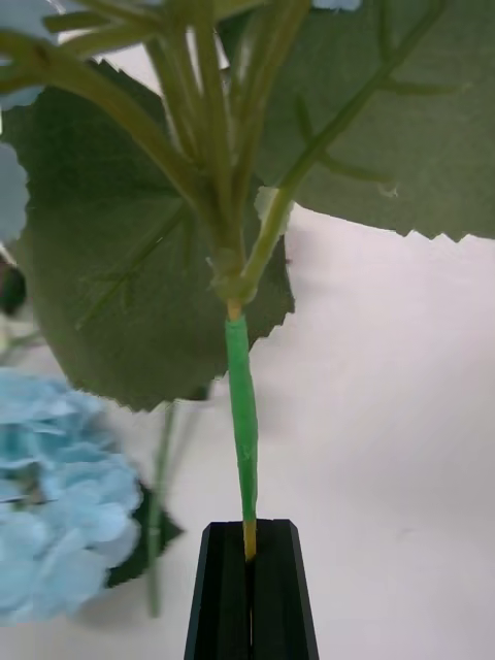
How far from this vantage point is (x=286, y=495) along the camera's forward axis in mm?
272

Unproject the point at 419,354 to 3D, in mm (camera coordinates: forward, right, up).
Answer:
(258, 113, -15)

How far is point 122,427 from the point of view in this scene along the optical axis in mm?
310

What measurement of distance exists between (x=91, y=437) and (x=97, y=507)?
0.163 ft

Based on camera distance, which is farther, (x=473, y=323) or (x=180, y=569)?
(x=180, y=569)

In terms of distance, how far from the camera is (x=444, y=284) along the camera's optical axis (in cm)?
25.7

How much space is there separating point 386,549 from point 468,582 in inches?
1.90

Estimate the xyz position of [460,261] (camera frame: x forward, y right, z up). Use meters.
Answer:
(0.256, 0.139, 0.045)

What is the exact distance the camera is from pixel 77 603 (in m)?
0.256

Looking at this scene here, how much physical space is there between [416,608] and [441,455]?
95 mm

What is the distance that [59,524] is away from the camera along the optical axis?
0.849 feet

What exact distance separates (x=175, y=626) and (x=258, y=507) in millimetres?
106

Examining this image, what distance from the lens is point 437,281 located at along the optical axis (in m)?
0.259

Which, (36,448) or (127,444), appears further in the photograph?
(127,444)

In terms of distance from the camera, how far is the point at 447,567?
0.243m

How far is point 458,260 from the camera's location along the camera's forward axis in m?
0.256

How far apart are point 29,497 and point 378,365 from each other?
24.4 centimetres

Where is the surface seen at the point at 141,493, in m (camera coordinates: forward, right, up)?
(0.298, -0.074, -0.120)

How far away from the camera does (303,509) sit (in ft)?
0.881

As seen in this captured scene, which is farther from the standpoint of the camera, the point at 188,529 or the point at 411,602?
the point at 188,529

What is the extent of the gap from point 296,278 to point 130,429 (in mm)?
168
